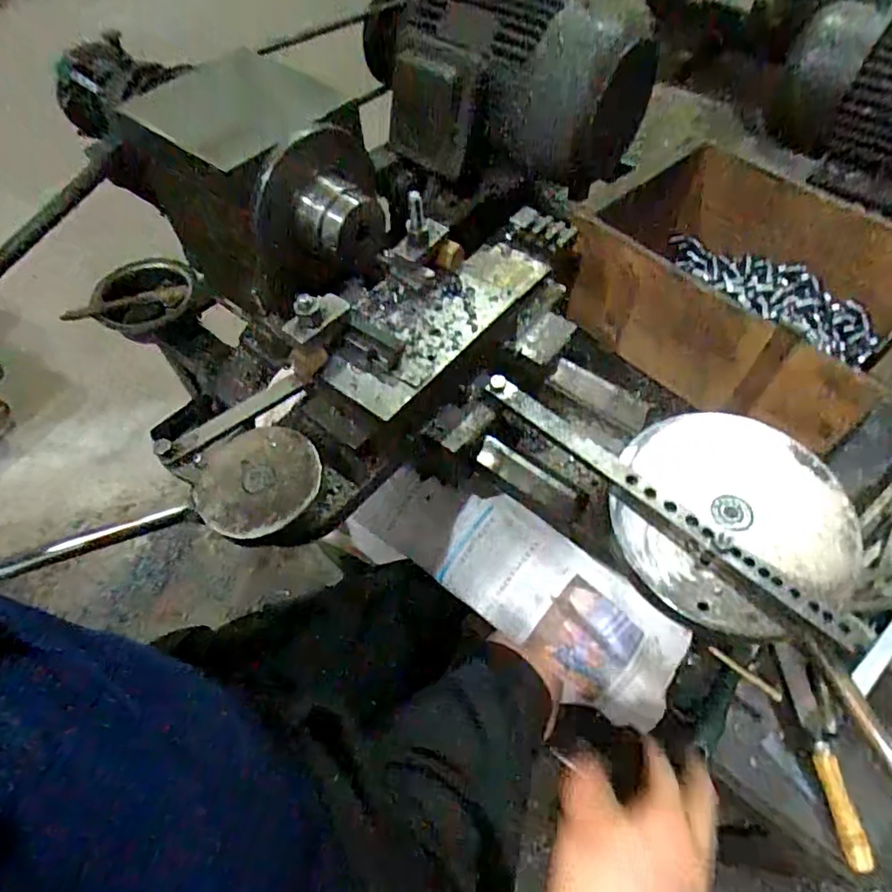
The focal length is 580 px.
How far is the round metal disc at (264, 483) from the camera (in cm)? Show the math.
Endpoints: (193, 483), (321, 483)
Real size ≈ 10.2 cm
Size in pixels = 321 - 193 = 128 px
Distance = focal length · real size / size in pixels = 580 · 10.2 / 128 = 46.2 cm
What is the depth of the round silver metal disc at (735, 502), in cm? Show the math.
Endpoints: (611, 525), (859, 525)
Real size ≈ 19.7 cm
Size in pixels = 859 - 611 = 248 px
Distance = focal length · real size / size in pixels = 580 · 19.7 / 248 = 46.1 cm
